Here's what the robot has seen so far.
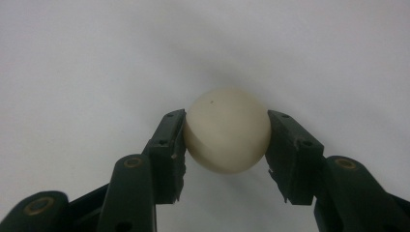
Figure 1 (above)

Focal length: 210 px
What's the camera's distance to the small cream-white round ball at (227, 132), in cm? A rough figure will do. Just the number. 7
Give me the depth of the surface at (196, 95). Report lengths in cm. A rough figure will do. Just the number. 16
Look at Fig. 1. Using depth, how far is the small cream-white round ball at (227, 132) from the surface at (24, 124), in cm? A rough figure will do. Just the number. 16
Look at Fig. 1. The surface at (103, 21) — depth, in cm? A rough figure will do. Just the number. 16
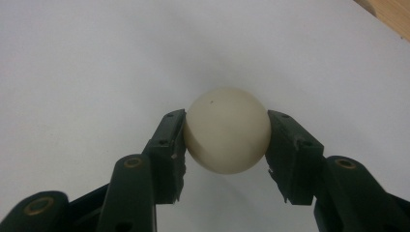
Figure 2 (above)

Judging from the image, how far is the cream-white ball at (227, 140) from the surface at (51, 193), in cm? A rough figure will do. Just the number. 6
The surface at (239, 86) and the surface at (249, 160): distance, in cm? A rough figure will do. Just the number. 12
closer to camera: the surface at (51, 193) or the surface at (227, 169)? surface at (51, 193)
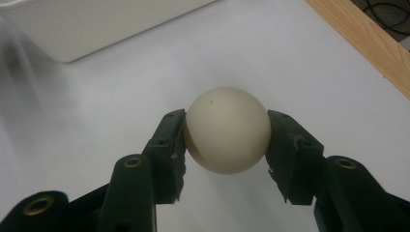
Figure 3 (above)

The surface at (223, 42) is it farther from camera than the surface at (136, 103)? Yep.
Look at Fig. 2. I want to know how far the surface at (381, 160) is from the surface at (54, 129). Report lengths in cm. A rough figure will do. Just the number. 28
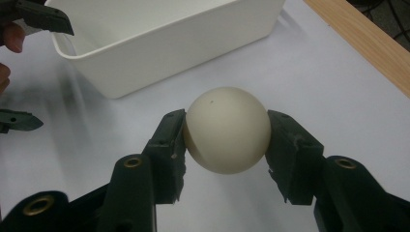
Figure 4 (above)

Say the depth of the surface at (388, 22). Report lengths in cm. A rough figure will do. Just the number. 126
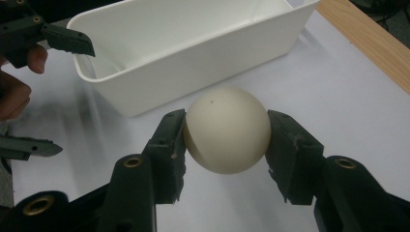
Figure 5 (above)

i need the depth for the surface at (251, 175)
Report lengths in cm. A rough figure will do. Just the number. 24
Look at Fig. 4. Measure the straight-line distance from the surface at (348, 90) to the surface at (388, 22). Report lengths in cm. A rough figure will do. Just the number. 143
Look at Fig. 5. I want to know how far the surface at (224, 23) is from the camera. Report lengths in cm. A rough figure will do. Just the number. 33
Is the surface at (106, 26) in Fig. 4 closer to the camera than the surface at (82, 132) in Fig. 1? Nope.
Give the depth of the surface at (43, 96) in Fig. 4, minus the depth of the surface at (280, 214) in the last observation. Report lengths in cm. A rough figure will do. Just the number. 6
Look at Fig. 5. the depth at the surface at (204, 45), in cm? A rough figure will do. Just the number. 21
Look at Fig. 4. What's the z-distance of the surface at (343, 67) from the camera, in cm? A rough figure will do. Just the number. 30
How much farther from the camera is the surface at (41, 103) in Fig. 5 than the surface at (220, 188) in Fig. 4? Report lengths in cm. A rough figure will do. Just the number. 6
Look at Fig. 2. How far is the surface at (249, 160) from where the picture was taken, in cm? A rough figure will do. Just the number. 8
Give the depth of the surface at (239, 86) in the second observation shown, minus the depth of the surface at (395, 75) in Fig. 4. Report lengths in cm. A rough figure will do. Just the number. -12
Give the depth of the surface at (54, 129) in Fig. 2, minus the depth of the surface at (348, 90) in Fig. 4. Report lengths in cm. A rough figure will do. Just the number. -12
